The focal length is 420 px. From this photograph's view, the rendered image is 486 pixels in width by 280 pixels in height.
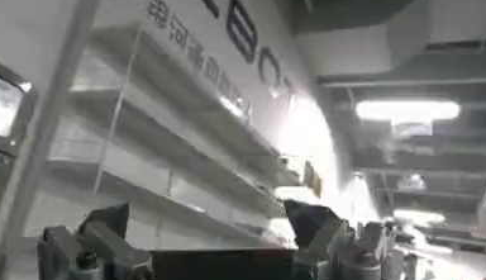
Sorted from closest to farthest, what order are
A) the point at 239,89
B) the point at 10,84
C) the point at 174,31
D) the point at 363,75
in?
the point at 10,84
the point at 174,31
the point at 239,89
the point at 363,75

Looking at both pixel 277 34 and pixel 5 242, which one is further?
pixel 277 34

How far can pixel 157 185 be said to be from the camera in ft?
8.255

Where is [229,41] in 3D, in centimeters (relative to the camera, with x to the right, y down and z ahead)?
(-11.6, -81.0, 341.5)

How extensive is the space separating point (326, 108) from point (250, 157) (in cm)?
311.0

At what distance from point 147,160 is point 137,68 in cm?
55.1

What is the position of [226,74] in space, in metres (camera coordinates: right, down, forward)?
(-0.145, -0.530, 3.360)

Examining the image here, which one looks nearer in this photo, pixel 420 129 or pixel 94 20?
pixel 94 20

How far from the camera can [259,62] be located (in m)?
3.967

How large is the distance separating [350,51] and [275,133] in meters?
1.536

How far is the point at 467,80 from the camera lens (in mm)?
5490

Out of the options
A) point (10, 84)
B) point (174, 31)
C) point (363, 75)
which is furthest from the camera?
point (363, 75)

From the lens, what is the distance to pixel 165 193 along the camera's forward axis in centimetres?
257.5

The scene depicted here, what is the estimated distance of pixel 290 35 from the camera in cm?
483.8

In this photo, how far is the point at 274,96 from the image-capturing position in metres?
4.386

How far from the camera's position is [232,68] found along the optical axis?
345.5cm

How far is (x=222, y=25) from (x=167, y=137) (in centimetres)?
143.9

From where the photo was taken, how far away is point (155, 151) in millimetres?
2420

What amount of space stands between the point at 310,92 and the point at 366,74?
2.562ft

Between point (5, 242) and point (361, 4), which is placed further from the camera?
point (361, 4)

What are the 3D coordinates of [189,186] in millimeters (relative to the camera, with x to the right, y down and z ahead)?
(-374, 316, 2864)

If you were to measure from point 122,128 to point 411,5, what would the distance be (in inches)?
146.63

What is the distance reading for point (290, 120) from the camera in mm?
4895
